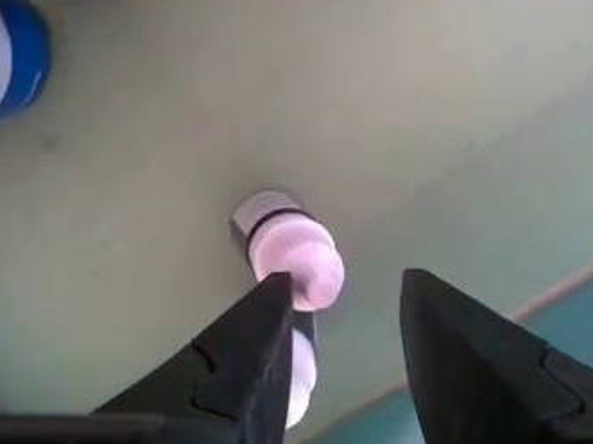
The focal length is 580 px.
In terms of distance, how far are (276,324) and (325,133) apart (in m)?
0.072

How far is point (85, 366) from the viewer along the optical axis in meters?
0.161

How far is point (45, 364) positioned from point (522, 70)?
14.8 cm

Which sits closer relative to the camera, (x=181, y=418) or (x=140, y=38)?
(x=181, y=418)

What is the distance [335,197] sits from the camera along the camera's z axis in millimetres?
150

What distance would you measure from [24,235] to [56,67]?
45 millimetres

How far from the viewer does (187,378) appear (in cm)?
6.6

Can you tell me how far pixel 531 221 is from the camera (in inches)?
6.04

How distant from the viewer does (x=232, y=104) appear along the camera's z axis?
142 mm

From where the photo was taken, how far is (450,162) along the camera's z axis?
0.148 m

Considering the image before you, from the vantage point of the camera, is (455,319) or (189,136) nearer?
(455,319)

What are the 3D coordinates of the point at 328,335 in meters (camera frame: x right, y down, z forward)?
(0.009, 0.031, 0.159)

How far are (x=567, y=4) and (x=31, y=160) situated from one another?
5.41 inches

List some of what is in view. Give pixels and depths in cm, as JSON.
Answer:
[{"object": "tiny whitish bottle", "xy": [283, 239], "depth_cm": 12.0}]

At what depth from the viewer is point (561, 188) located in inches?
5.96

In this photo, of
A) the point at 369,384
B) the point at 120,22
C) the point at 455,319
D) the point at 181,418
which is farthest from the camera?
the point at 369,384

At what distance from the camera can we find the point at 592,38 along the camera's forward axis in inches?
5.53

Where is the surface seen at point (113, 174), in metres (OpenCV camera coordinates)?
(-0.047, -0.012, 0.146)
